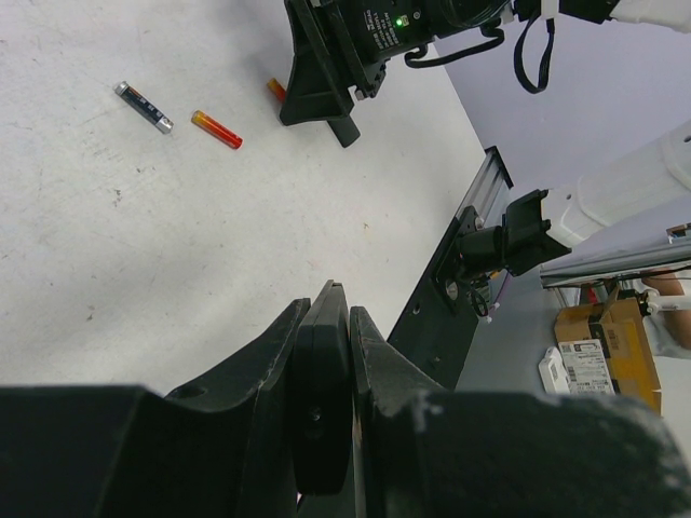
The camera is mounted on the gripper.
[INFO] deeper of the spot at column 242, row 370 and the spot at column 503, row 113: spot at column 503, row 113
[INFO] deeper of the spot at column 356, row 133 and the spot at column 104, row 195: spot at column 356, row 133
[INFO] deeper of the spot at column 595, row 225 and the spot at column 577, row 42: spot at column 577, row 42
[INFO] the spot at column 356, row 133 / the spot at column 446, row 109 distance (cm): 28.6
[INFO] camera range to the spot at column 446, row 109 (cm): 70.5
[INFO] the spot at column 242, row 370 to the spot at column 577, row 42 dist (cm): 77.7
